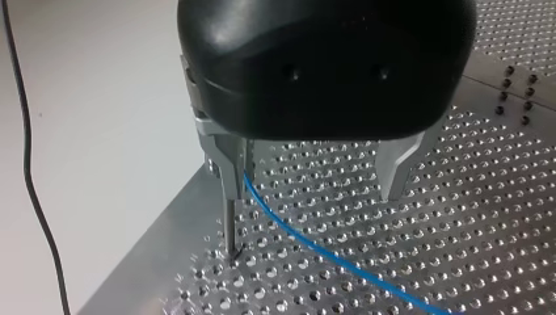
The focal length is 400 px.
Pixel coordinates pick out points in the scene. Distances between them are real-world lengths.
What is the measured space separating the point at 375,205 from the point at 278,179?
0.097m

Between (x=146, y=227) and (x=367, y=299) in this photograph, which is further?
(x=146, y=227)

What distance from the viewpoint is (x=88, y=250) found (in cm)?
33.4

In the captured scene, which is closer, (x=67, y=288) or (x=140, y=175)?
(x=67, y=288)

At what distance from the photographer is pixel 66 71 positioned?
0.462 metres

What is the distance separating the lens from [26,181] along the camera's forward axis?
1.044ft

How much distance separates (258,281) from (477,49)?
454mm

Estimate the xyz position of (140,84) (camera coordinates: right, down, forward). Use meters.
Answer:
(-0.163, -0.098, 0.460)

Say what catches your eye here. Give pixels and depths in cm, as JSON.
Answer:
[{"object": "slim metal rod", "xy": [227, 227], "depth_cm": 30.6}]

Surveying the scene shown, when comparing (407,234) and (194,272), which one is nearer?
(194,272)

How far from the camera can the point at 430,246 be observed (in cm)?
36.2

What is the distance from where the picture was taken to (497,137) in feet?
1.499

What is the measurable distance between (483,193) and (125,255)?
34.4 cm

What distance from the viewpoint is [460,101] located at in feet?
1.596

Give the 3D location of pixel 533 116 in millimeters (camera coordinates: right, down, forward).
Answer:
(303, -65, 483)

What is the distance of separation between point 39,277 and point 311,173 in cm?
25.0

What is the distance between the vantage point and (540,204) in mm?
406

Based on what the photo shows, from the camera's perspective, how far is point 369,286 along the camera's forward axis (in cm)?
33.3
